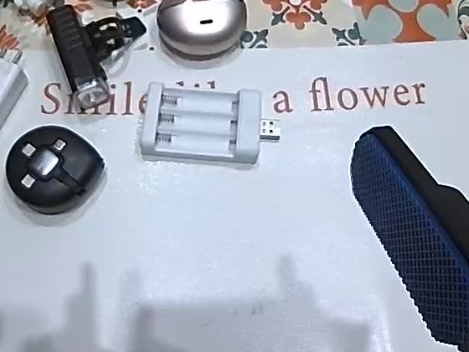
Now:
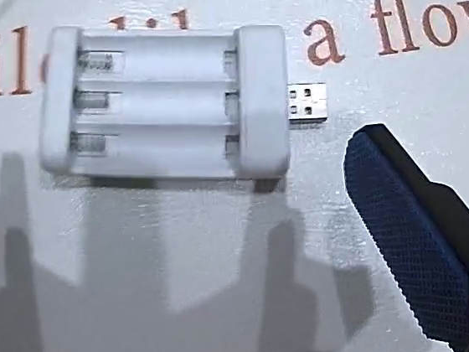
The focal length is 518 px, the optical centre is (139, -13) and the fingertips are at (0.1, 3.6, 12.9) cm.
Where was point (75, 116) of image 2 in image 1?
[158, 125]
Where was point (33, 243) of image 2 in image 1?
[129, 183]
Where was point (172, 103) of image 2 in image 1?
[204, 123]
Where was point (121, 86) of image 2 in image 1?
[180, 113]
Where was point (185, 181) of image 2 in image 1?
[207, 158]
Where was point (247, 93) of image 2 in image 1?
[241, 121]
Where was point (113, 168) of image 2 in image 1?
[174, 149]
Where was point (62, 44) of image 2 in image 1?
[154, 90]
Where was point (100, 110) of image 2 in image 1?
[170, 123]
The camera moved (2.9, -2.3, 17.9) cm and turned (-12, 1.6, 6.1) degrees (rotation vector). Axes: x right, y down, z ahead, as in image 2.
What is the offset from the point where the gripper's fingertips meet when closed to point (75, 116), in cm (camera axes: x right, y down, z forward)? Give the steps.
Match in image 1: (158, 125)
Lens distortion: small
Without the rotation = (158, 125) rotated by (12, -1.6, -6.1) degrees = (152, 12)
Parallax in y = 12 - 116 = -104 px
Pixels from centre = 12 - (-13) = 25 px
Depth = (focal length · move down - pixels from centre · move ahead) / parallax = (518 · (-2.3) - 25 · 17.9) / (-104) = (-1191.4 - 447.5) / (-104) = -1638.9 / (-104) = 15.8 cm
Right of the camera ≈ -2.0 cm
Down from the camera ≈ 4.1 cm
From the fingertips = (right, down, depth) - fingertips = (-2.0, 4.1, 15.8) - (0.1, 3.6, 12.9) = (-2.1, 0.5, 2.9) cm
Would the fingertips close on that exact spot? no
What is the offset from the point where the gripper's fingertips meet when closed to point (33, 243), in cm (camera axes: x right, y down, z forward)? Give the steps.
Match in image 1: (129, 183)
Lens distortion: significant, but it mostly cancels in the depth
Without the rotation = (129, 183) rotated by (12, -1.6, -6.1) degrees = (130, 67)
Parallax in y = 67 - 243 = -176 px
Pixels from centre = 67 - (-13) = 80 px
Depth = (focal length · move down - pixels from centre · move ahead) / parallax = (518 · (-2.3) - 80 · 17.9) / (-176) = (-1191.4 - 1432) / (-176) = -2623.4 / (-176) = 14.9 cm
Right of the camera ≈ -3.4 cm
Down from the camera ≈ 8.2 cm
From the fingertips = (right, down, depth) - fingertips = (-3.4, 8.2, 14.9) - (0.1, 3.6, 12.9) = (-3.5, 4.6, 2.0) cm
Would the fingertips close on that exact spot? no
